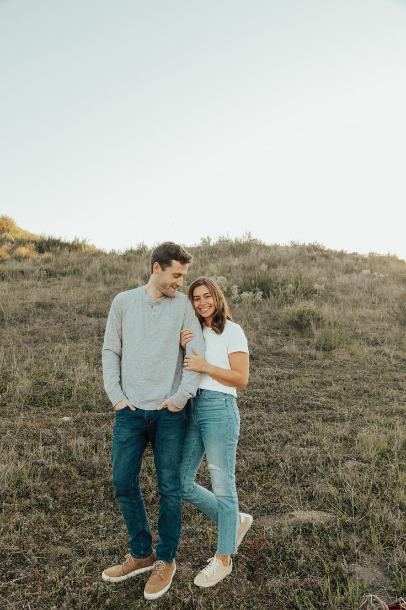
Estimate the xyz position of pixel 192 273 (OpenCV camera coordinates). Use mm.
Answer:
(-300, -916, 12547)

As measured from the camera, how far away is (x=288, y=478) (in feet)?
13.6

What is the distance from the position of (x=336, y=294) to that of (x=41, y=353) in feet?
25.0

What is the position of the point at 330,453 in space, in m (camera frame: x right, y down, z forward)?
(1.36, 1.58, 4.55)

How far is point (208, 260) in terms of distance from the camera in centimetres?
1432

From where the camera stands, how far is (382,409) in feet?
18.9

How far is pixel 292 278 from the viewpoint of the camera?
37.4 feet

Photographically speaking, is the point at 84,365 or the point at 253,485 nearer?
the point at 253,485

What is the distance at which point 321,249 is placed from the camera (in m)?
17.8

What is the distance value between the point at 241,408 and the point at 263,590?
10.1 feet

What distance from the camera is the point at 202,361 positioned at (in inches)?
109

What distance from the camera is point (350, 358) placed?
776cm

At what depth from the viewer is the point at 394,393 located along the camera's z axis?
6301 millimetres

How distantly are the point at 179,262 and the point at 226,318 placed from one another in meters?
0.52

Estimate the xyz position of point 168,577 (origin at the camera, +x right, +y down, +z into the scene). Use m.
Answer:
(-0.23, 1.80, 2.82)

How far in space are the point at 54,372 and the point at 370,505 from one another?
4643 millimetres

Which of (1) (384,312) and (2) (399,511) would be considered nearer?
(2) (399,511)

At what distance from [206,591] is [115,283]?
30.6 ft

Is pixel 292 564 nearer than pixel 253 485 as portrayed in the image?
Yes

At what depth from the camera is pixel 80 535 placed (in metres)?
3.39

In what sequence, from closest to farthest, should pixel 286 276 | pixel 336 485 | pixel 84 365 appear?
1. pixel 336 485
2. pixel 84 365
3. pixel 286 276

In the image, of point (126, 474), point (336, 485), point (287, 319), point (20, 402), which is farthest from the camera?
point (287, 319)

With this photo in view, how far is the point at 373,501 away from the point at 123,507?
2.13 metres
